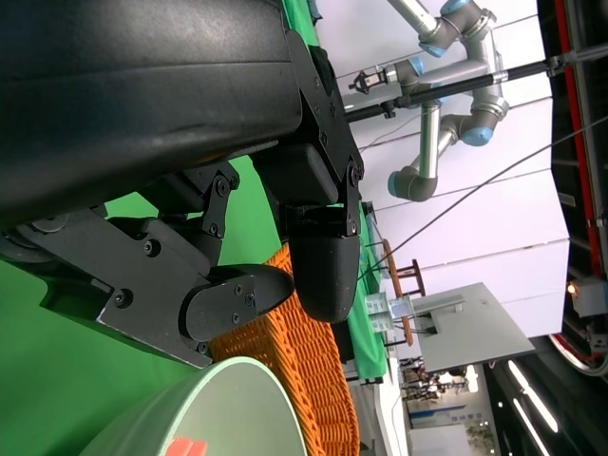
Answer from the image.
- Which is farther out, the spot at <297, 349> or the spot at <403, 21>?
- The spot at <403, 21>.
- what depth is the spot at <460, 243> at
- ~2.01 m.
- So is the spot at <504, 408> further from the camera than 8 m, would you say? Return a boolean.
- False
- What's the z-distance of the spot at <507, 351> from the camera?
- ~1.20 m.
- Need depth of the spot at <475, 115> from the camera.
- ~1.57 m.
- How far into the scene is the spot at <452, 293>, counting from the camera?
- ~1.59 m.
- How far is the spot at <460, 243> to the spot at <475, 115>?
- ~0.72 m.
